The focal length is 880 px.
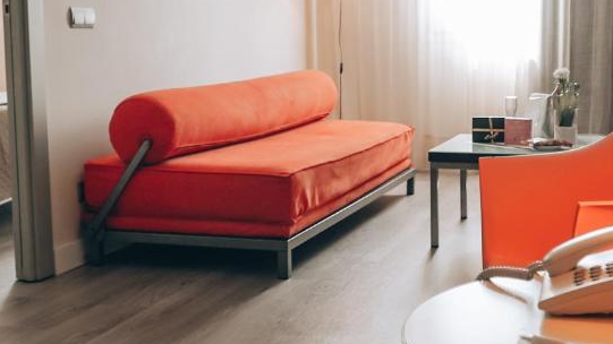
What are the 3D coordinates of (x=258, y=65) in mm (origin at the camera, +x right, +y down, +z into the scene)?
(-275, -623, 5118)

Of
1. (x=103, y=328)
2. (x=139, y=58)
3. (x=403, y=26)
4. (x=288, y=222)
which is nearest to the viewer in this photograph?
(x=103, y=328)

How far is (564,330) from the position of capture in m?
1.17

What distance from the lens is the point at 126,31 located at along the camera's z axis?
377cm

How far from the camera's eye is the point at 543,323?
1.20m

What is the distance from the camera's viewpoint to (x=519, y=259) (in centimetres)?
224

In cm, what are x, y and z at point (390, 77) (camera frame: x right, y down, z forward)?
(55, -62, 572)

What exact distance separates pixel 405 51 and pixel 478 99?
1.89 ft

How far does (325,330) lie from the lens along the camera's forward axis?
8.70 ft

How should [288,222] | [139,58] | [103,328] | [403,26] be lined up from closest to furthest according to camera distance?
[103,328]
[288,222]
[139,58]
[403,26]

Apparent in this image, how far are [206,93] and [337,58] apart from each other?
2.27 metres

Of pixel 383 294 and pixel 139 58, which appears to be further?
pixel 139 58

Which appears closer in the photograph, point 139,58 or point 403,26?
point 139,58

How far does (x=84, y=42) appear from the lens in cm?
351

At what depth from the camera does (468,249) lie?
3.61 metres

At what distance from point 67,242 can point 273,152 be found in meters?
0.88

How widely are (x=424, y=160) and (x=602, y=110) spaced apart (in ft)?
3.88

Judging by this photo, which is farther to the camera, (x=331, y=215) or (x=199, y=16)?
(x=199, y=16)

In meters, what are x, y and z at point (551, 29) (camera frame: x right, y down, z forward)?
(1.49, -0.87, 5.26)

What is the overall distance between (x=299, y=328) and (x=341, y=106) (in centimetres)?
335

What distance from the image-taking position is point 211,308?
9.57 feet

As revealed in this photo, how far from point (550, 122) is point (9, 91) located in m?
2.07

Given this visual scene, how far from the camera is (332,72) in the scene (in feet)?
19.5
